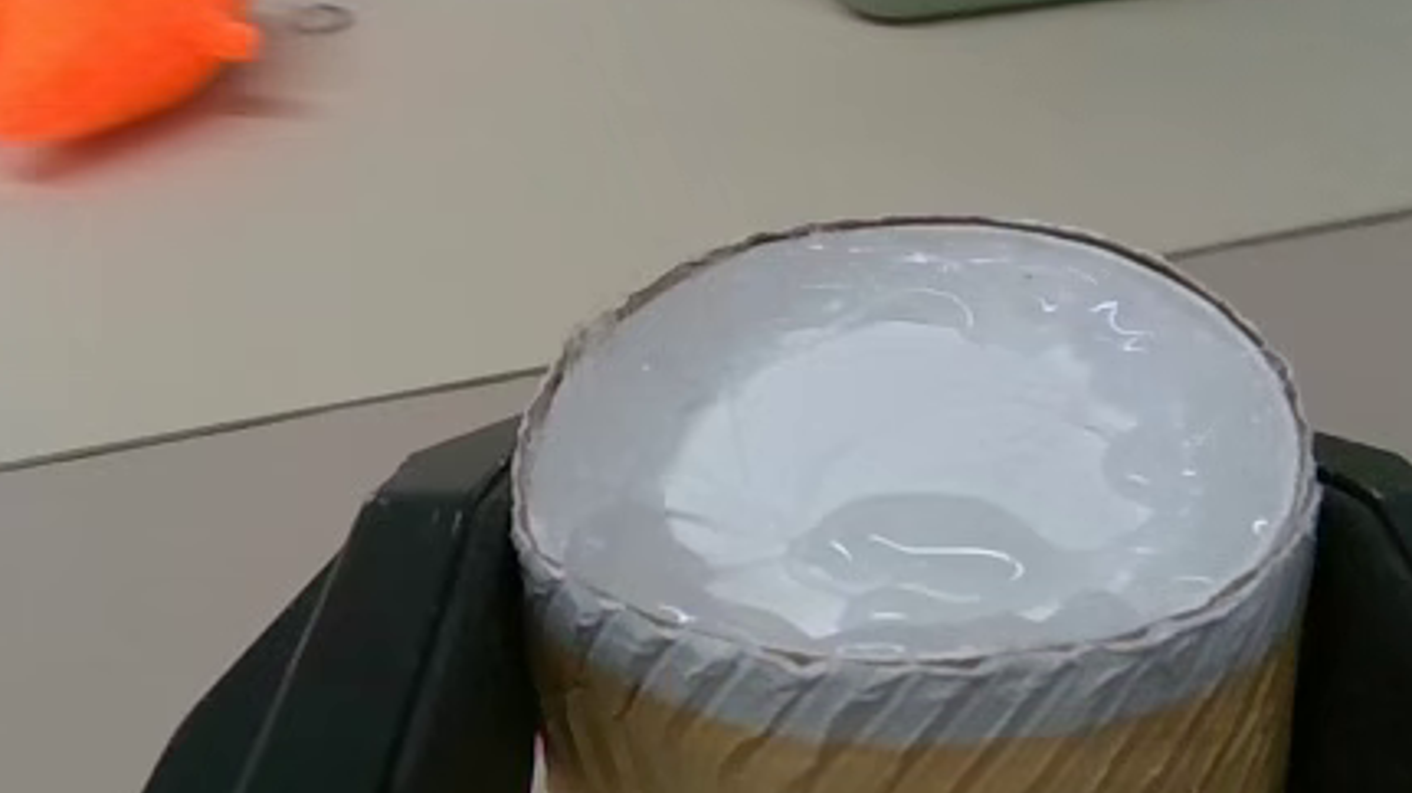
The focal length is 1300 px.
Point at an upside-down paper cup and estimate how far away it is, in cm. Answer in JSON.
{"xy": [922, 696], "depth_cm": 6.5}
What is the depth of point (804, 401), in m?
0.089
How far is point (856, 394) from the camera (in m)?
0.089
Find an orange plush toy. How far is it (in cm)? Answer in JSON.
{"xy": [47, 18], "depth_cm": 31.4}
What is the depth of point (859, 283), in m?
0.099
